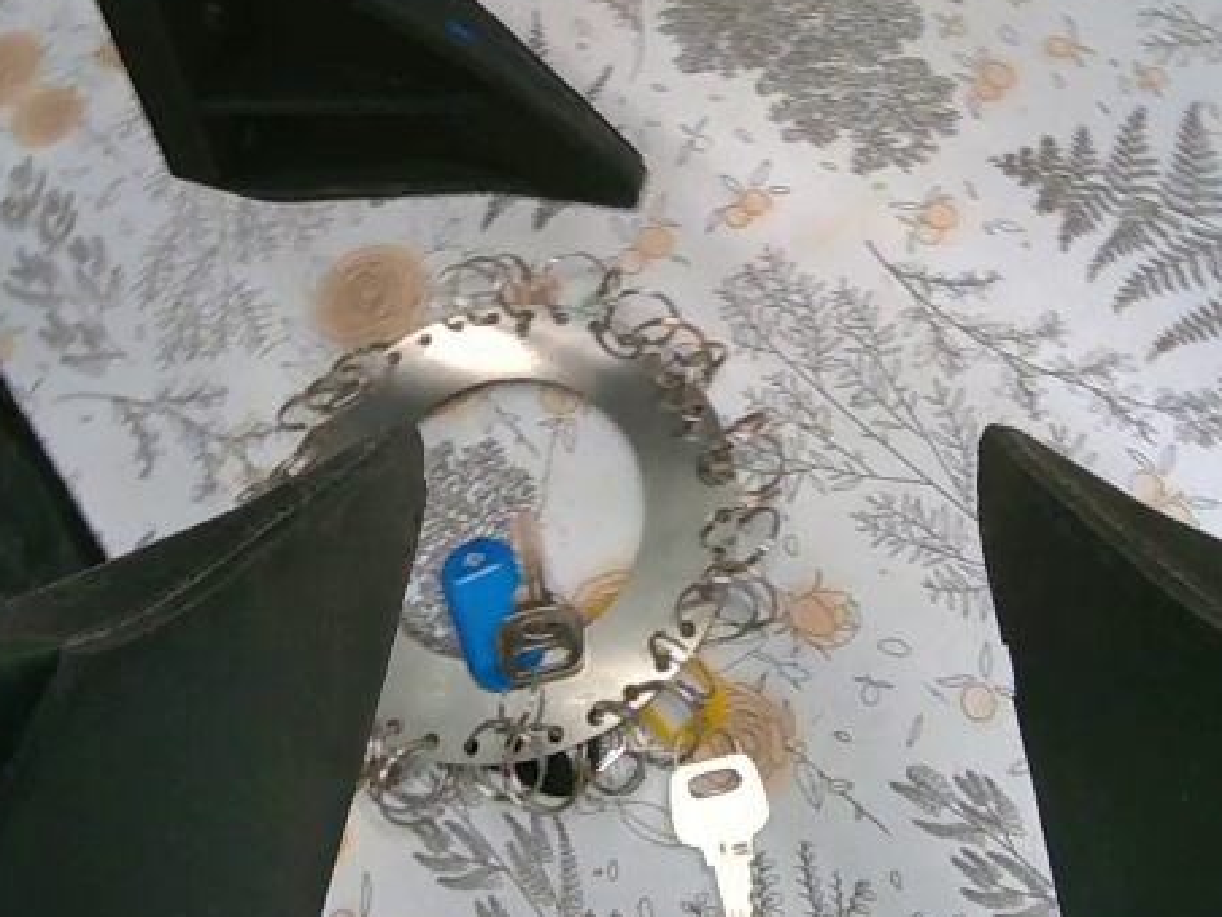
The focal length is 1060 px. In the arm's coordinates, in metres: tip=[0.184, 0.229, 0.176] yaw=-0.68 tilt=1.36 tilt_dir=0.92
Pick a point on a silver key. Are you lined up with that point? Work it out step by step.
Silver key: at (718, 805)
Going straight down, the gripper lands at: (786, 658)
Offset right in the picture ≈ -0.019 m
Offset up in the picture ≈ -0.037 m
Picture right, in the arm's axes = (cos(yaw), sin(yaw)) = (cos(-0.68), sin(-0.68)) = (0.778, -0.629)
Picture up, in the arm's axes = (-sin(yaw), cos(yaw)) = (0.629, 0.778)
Move = offset right × picture right + offset up × picture up = -0.019 × (0.778, -0.629) + (-0.037) × (0.629, 0.778) = (-0.038, -0.017) m
New position = tip + move = (0.184, 0.229) + (-0.038, -0.017) = (0.146, 0.212) m
Length of the move = √((-0.038)² + (-0.017)²) = 0.042 m
Lined up (within 0.02 m)? 0.042 ≥ 0.02, so no
